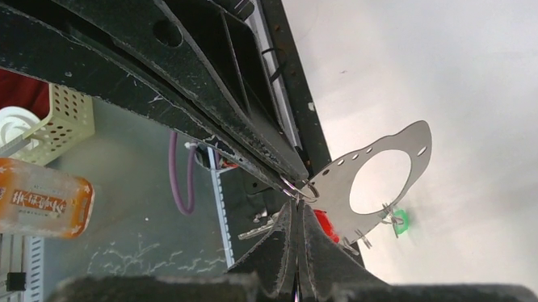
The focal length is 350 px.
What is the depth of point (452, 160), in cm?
37.6
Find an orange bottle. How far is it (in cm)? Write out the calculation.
Pixel: (18, 199)
Endpoints: (20, 234), (27, 163)
Size in pixels = √((27 - 20)² + (234 - 163)²) = 71 px
True size ≈ 9.5 cm
Depth = focal length × true size / size in pixels = 350 × 9.5 / 71 = 46.8 cm
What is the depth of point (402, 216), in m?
0.379
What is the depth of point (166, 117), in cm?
12.7
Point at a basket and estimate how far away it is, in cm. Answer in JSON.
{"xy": [63, 128], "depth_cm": 55.6}
